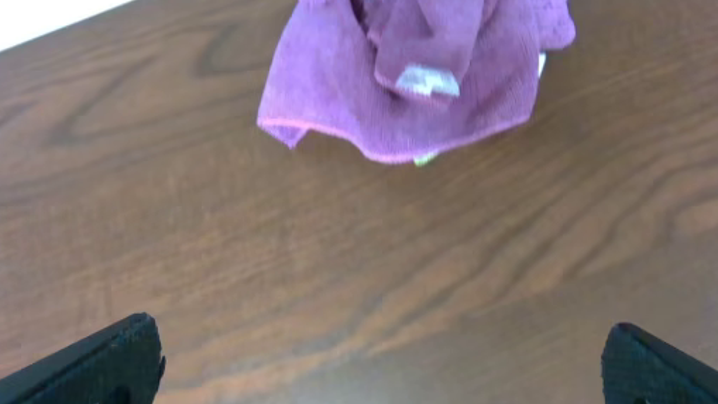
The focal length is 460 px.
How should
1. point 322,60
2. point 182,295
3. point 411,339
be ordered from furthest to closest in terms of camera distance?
point 182,295, point 411,339, point 322,60

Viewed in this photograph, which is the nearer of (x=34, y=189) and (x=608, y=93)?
(x=608, y=93)

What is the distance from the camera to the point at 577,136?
31.9 cm

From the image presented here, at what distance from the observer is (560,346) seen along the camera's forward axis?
0.291 m

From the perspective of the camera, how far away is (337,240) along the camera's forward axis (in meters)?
0.329

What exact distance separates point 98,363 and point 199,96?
32.7cm

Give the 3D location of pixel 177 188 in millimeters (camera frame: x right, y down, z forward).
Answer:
(-140, -11, 358)

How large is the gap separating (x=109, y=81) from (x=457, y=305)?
33.6cm

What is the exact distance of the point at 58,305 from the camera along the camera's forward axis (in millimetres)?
351

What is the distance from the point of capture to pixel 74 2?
402mm

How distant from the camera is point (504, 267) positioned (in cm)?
30.7

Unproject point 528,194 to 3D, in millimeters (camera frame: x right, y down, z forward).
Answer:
(119, -6, 315)

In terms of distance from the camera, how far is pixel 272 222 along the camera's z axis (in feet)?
1.115

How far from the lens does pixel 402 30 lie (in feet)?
0.798

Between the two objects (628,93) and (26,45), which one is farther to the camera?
(26,45)

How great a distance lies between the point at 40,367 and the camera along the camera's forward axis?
7.1 cm

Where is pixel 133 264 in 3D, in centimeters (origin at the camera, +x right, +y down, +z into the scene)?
(-16.8, 4.7, 34.9)

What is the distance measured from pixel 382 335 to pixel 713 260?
221 mm

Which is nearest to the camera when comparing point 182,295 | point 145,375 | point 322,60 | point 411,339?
point 145,375

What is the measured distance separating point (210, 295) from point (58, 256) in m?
0.130

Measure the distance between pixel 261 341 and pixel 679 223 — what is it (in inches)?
11.56

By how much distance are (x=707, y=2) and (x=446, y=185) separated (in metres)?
0.242

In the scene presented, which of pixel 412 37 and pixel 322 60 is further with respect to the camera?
pixel 322 60
